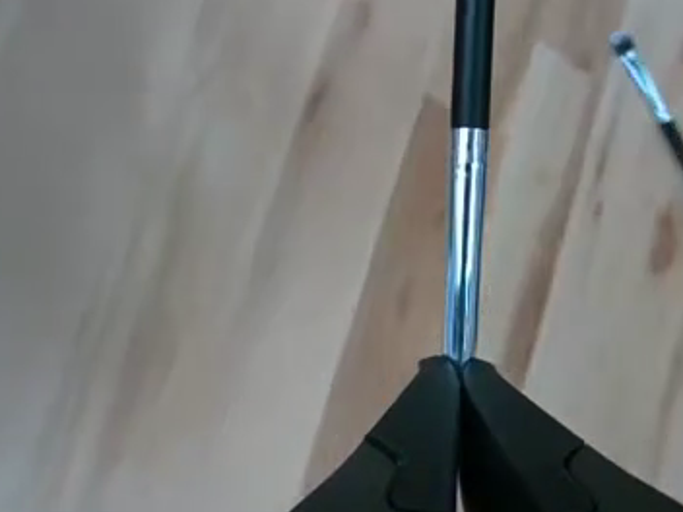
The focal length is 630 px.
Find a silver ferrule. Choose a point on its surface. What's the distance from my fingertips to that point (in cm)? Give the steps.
Where the fingertips would meet: pixel (460, 402), depth ≈ 11.0 cm
Silver ferrule: pixel (468, 158), depth ≈ 10.2 cm
Ahead = object depth - fingertip depth = 10.2 - 11.0 = -0.8 cm
Right of the fingertips ≈ 0.1 cm
Down from the fingertips ≈ -4.1 cm
Distance = √(ahead² + right² + down²) = √((-0.8)² + 0.1² + (-4.1)²) = 4.2 cm
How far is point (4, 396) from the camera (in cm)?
18.4
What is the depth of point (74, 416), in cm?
19.3
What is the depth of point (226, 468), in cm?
21.5
